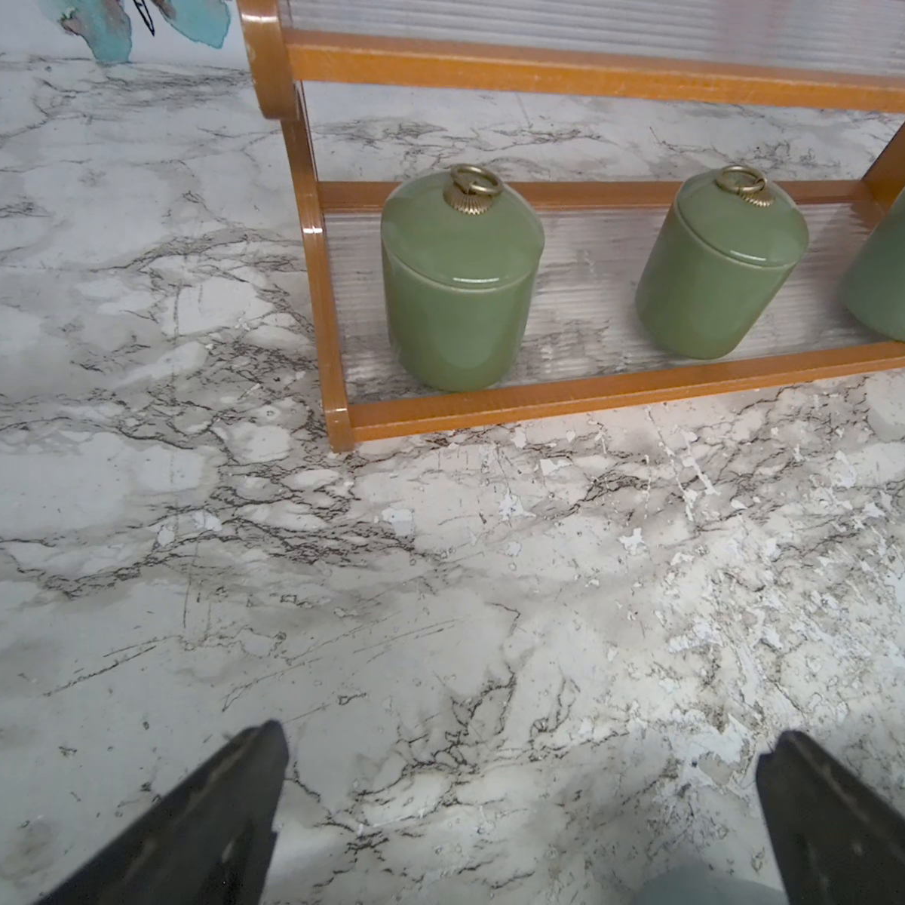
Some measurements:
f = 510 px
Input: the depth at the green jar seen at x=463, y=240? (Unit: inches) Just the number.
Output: 8.5
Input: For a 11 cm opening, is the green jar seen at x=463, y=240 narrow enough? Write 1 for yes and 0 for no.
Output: 1
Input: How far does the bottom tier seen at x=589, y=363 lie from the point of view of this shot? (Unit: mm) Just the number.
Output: 324
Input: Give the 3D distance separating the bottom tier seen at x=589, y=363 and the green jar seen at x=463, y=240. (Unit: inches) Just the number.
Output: 5.2
